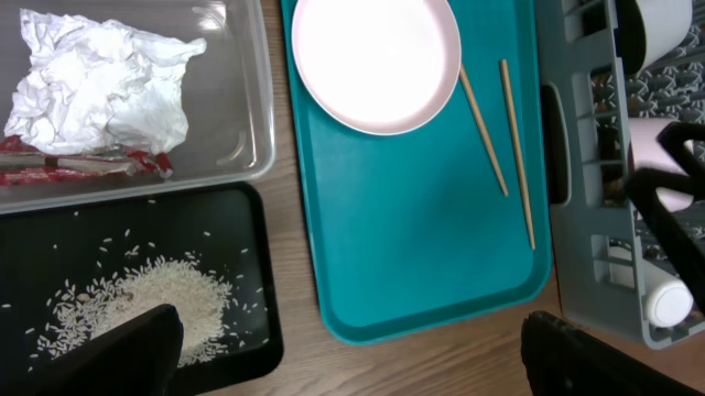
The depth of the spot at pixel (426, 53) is 40.1 cm.
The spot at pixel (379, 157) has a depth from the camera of 39.6 cm.
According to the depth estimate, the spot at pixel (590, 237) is 42.2 cm from the camera.
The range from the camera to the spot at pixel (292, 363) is 38.2 cm.
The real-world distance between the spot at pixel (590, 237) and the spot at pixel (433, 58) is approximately 28.1 cm.
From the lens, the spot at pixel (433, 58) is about 40.3 cm away.
